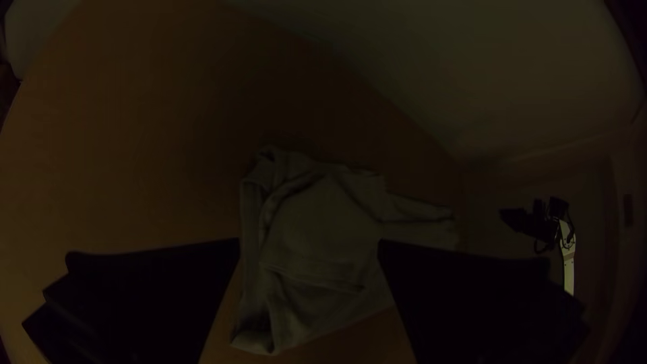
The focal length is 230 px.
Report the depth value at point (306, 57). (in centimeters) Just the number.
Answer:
34.3
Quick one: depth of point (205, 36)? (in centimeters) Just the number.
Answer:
23.2
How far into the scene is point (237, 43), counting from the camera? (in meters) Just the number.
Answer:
0.263
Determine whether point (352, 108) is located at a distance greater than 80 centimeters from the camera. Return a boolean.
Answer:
False
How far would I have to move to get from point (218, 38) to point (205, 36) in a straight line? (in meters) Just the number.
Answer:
0.018
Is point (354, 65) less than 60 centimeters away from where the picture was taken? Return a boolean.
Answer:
True
